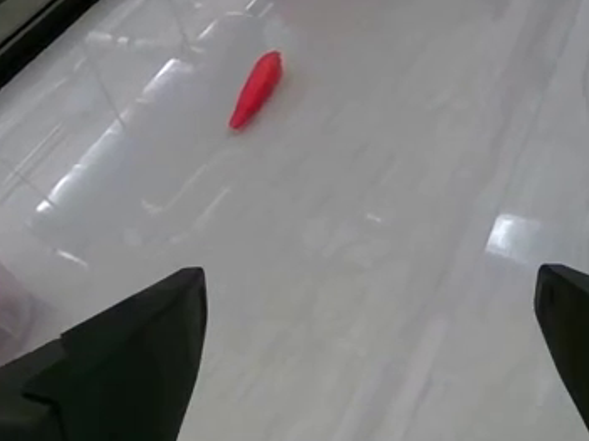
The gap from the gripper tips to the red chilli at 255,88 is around 24 cm.
